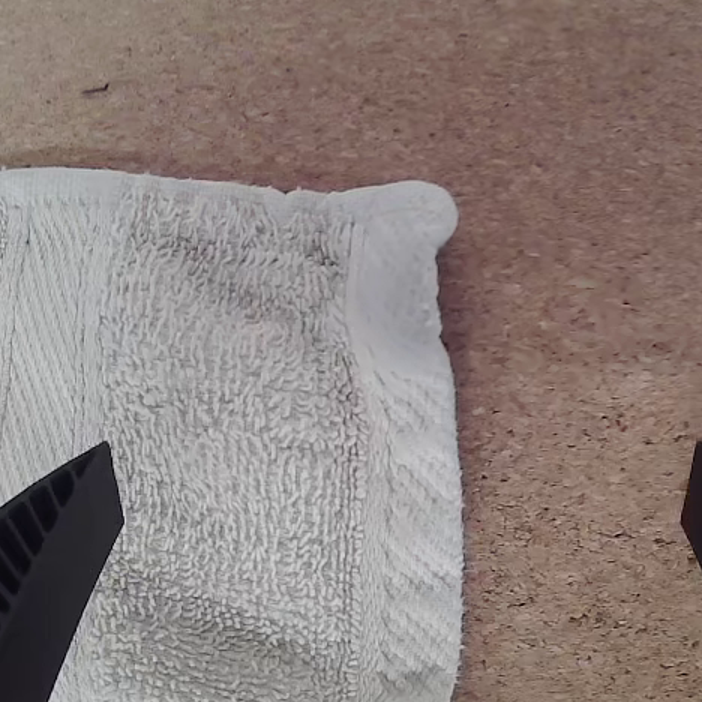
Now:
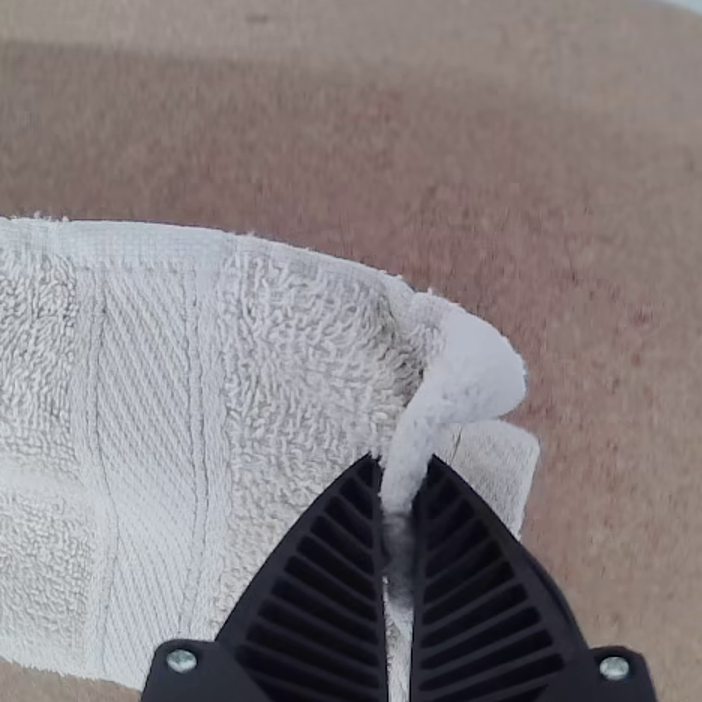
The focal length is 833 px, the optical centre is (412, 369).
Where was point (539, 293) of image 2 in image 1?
[569, 451]
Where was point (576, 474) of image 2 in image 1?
[638, 690]
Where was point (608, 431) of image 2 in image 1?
[680, 628]
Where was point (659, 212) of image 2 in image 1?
out of view
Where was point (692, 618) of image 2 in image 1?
out of view
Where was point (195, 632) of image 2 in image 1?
out of view
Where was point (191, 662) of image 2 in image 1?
out of view
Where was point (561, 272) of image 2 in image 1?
[600, 411]
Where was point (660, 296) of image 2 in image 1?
out of view
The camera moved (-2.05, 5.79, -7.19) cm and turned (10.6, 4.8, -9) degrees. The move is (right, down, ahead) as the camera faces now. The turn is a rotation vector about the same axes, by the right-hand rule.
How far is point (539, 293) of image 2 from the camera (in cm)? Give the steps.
In image 1: (569, 451)
Lens distortion: small
Without the rotation = (569, 451) rotated by (-10.6, -4.8, 9) degrees = (475, 628)
Shift in y = 628 − 293 = 335 px
Pixels from centre = 628 − 369 = 259 px
Depth = (focal length × move down − pixels from centre × move ahead) / shift = (833 × 5.79 − 259 × (-7.19)) / 335 = (4823.07 − (-1862.21)) / 335 = 6685.28 / 335 = 20.0 cm
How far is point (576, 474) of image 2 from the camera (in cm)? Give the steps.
In image 1: (638, 690)
Lens distortion: too large to triangulate
Depth ≈ 18.9 cm
